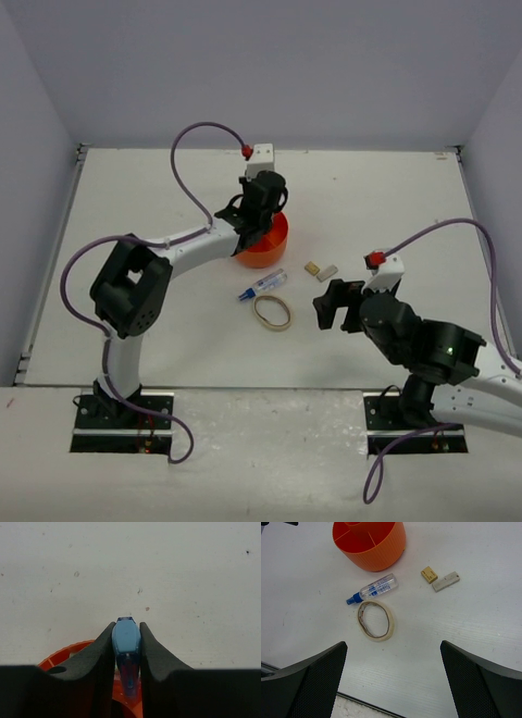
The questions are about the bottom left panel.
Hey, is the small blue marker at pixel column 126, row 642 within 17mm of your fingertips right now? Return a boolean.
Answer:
False
